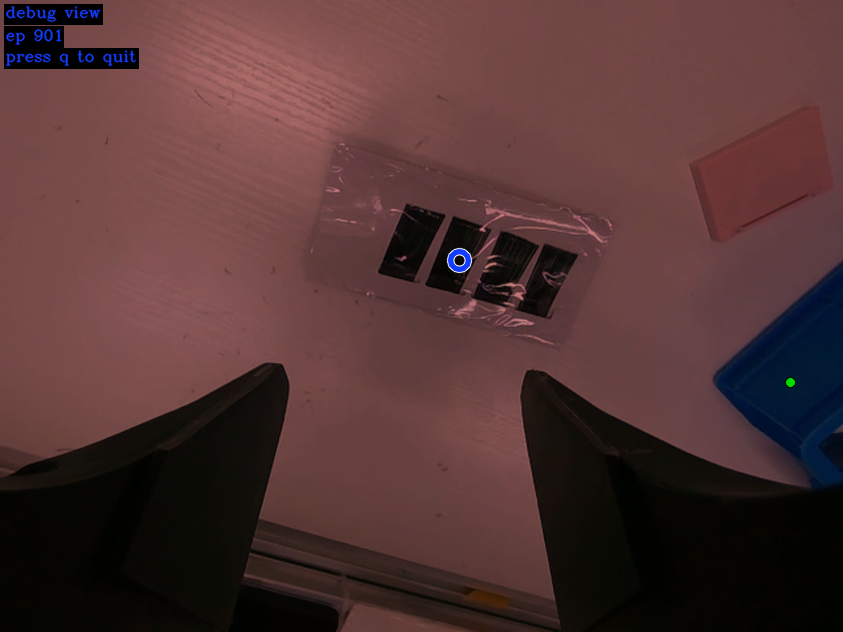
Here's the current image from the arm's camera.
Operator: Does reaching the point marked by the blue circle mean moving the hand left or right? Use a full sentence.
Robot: Relative to the end effector, the point marked by the blue circle falls on the right.
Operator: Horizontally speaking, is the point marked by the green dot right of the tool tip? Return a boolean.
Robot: True
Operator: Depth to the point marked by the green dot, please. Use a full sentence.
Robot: From where the picture was taken, the point marked by the green dot is about 306 mm away.
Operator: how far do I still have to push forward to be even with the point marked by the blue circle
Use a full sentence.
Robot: The approach-axis offset between the TCP and the point marked by the blue circle is 142 mm.
